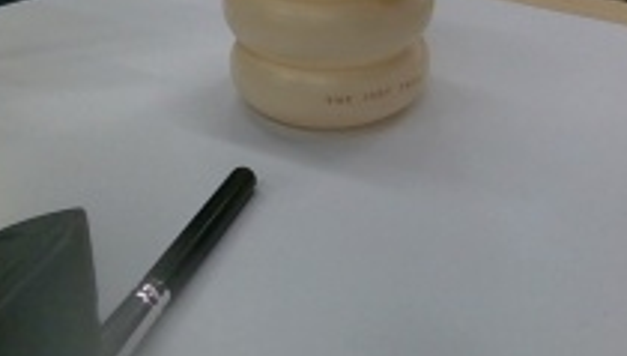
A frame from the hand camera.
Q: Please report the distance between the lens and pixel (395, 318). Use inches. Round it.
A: ~9 inches
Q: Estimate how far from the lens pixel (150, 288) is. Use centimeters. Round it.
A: ~22 centimeters
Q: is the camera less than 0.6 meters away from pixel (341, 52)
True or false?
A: true
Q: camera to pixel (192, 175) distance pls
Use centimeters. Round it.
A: ~29 centimeters
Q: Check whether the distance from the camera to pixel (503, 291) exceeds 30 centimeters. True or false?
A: false
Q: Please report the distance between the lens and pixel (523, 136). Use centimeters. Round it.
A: ~31 centimeters
